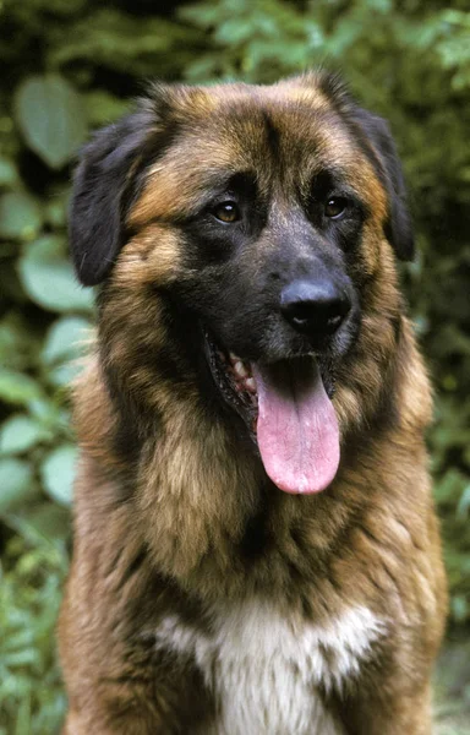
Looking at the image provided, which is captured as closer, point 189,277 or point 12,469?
point 189,277

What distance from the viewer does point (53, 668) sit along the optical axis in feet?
12.7

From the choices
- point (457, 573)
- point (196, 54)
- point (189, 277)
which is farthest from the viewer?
point (196, 54)

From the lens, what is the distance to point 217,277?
8.66 ft

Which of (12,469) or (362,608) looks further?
(12,469)

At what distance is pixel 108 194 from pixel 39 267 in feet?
7.45

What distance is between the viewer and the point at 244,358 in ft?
8.52

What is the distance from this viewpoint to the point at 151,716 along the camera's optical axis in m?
2.72

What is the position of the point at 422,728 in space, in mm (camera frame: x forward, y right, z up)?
(2848, 501, -962)

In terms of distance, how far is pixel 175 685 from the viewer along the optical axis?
271 cm

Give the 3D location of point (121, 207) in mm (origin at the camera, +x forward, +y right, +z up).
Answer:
(2729, -290, 408)

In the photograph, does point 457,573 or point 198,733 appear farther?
point 457,573

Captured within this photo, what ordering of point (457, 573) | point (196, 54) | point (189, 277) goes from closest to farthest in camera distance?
point (189, 277) → point (457, 573) → point (196, 54)

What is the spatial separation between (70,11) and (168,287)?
10.5 feet

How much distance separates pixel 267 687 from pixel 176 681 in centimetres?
24

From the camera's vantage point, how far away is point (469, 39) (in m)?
3.87

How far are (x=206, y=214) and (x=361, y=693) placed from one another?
1.28 meters

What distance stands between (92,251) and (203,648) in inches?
41.0

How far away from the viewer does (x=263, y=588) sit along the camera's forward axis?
2746 millimetres

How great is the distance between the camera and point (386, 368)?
2824 millimetres

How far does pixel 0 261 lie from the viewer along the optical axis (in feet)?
17.7

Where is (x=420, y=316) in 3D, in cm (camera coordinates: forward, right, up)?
(472, 82, 22)

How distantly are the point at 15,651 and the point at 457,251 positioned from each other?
8.68 ft
